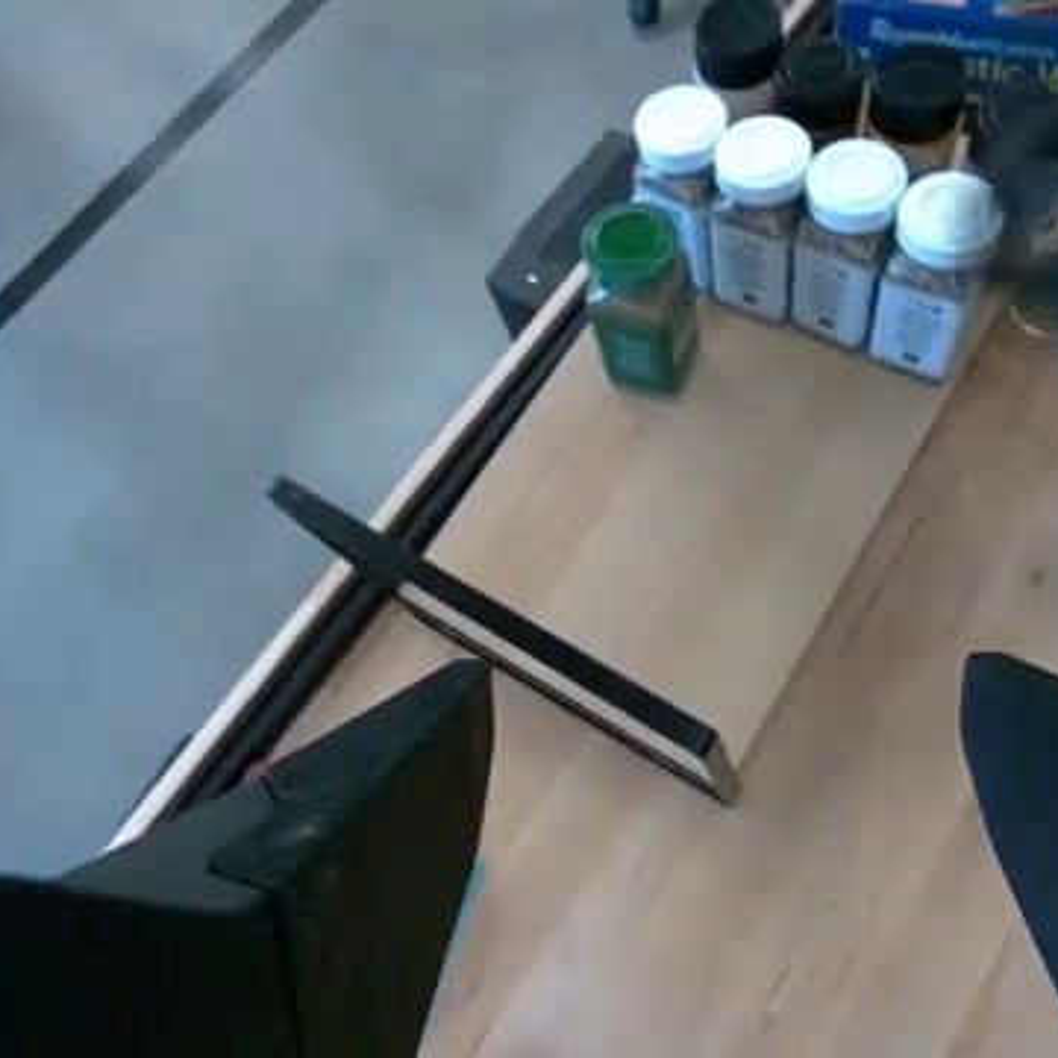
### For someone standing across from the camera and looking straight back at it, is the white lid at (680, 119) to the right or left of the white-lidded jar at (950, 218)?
Right.

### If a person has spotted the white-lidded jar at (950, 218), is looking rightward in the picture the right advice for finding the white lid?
No.

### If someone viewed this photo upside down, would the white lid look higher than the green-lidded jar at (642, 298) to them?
No.

